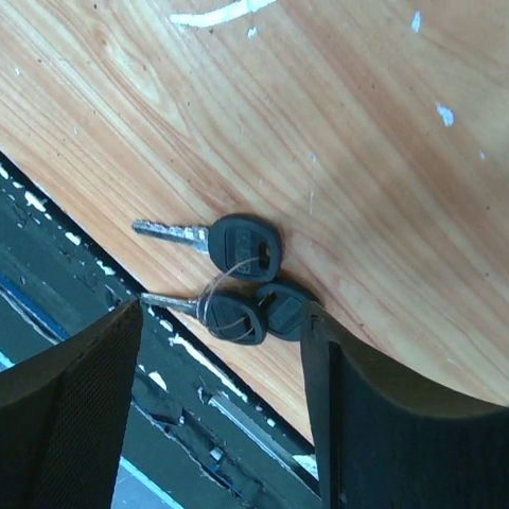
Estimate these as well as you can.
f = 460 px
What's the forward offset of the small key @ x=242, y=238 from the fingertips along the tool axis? 3.0 cm.
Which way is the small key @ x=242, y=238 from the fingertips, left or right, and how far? Right 0.7 cm.
